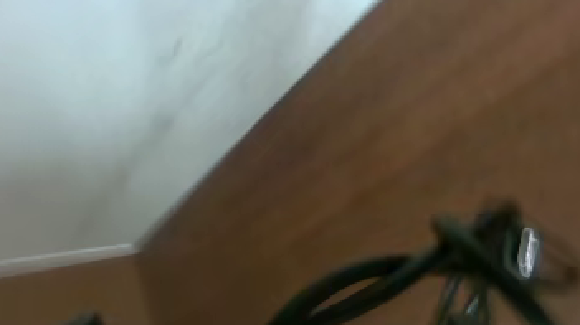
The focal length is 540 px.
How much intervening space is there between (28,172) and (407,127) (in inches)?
16.06

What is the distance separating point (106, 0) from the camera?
0.39m

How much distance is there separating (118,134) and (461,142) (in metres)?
0.35

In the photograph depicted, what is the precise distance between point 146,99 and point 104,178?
0.18m

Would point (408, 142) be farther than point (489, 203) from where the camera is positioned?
Yes

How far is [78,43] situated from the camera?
421 mm

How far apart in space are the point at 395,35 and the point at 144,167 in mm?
354

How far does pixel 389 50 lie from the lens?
1.678 ft

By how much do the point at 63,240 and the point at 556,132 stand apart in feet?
2.25

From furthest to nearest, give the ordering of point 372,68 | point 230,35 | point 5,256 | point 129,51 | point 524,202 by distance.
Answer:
point 5,256, point 372,68, point 230,35, point 129,51, point 524,202

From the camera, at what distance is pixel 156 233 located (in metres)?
0.88

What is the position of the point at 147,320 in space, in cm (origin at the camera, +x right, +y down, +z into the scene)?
(-23.8, 26.4, 89.6)

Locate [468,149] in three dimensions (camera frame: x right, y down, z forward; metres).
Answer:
(0.149, -0.011, 0.453)

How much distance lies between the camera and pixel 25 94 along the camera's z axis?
45.6 cm

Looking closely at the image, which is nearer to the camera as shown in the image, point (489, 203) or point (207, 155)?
point (489, 203)

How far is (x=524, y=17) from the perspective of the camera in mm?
414

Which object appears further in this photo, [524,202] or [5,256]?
[5,256]

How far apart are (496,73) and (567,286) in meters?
0.17

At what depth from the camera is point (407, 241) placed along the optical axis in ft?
1.65

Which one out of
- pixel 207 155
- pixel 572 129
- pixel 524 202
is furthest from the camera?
pixel 207 155

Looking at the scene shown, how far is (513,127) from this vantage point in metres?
0.42

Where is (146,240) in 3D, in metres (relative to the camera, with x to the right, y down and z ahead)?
(-0.243, 0.130, 0.902)

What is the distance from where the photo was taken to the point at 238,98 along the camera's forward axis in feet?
1.96
